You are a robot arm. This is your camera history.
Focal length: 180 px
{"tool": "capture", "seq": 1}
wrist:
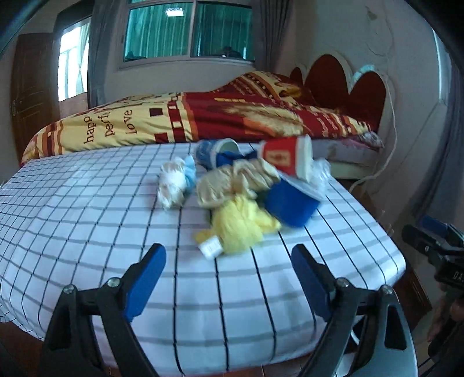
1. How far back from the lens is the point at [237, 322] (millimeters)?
roughly 138 mm
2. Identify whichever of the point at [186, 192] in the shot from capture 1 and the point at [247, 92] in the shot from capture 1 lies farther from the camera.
the point at [247, 92] in the shot from capture 1
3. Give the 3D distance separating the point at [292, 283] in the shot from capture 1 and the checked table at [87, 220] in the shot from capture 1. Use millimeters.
roughly 313 mm
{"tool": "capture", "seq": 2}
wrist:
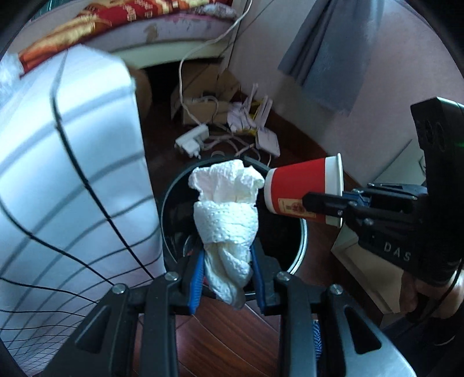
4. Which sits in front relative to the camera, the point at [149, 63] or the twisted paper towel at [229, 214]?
the twisted paper towel at [229, 214]
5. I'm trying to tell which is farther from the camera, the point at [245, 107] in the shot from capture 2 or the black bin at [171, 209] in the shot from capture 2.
the point at [245, 107] in the shot from capture 2
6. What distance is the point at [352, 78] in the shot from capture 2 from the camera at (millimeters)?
roughly 338 mm
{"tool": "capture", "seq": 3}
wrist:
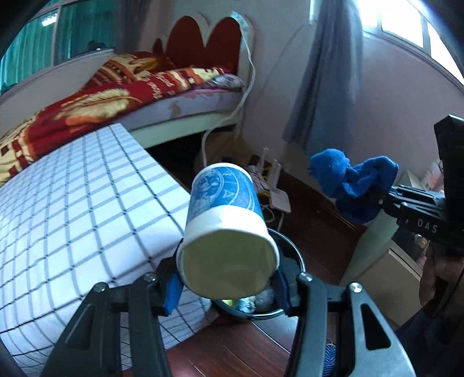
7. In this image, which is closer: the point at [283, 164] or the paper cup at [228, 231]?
the paper cup at [228, 231]
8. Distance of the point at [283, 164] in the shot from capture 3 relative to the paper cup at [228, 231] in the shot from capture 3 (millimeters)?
roughly 989 mm
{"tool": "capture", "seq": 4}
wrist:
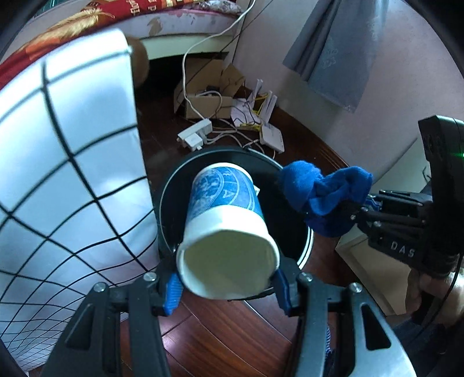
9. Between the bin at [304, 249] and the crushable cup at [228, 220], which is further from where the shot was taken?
the bin
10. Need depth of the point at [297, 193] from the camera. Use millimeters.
roughly 166 mm
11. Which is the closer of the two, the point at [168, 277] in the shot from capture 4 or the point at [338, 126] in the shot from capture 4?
the point at [168, 277] in the shot from capture 4
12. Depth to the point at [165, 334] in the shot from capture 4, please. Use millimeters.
roughly 317 mm
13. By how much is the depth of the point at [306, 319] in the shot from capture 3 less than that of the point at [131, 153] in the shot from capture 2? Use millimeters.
37 mm
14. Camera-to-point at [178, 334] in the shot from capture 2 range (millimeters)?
roughly 332 mm
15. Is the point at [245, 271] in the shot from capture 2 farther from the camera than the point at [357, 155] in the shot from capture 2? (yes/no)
no
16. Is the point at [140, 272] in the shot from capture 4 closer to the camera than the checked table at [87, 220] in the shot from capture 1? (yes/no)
yes
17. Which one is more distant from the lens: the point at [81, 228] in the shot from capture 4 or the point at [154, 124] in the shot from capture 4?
the point at [154, 124] in the shot from capture 4
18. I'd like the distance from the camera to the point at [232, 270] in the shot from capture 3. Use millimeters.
roughly 84 mm
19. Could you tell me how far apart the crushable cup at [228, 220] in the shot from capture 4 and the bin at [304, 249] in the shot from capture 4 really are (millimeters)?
roughly 203 mm
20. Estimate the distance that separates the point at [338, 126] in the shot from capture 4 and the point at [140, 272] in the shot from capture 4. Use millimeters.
roughly 833 mm
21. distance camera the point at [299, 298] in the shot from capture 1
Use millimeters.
roughly 158 mm
